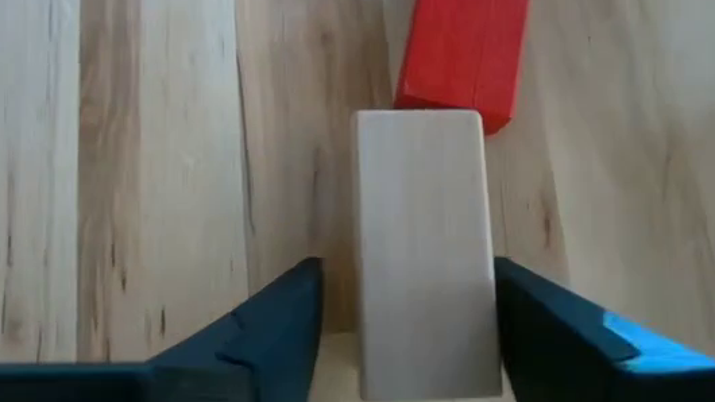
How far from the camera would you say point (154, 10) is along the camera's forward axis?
0.131 metres

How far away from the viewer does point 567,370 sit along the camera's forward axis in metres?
0.070

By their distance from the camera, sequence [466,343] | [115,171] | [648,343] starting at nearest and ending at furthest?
[648,343] → [466,343] → [115,171]

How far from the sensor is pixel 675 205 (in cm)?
12.9

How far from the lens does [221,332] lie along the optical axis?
6.8cm

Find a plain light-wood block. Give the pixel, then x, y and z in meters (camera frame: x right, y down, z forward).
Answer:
[421, 252], at (0.014, 0.011, 0.093)

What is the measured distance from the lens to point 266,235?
12.2 centimetres

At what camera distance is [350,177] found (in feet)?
0.412

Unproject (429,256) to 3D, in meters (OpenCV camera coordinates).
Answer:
(0.015, 0.012, 0.093)

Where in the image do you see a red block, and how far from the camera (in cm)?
[466,37], 11.8 cm

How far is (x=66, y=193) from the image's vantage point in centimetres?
12.1

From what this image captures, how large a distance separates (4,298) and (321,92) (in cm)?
10.1

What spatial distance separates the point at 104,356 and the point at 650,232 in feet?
0.515

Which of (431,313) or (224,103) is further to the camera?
(224,103)

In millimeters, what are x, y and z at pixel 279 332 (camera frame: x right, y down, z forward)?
(-12, 21, 69)

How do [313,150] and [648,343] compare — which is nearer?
[648,343]

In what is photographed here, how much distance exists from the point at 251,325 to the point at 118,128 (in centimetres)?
8.5

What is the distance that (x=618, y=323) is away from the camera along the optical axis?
7.0 centimetres

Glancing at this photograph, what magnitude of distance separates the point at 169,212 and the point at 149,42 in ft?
0.168
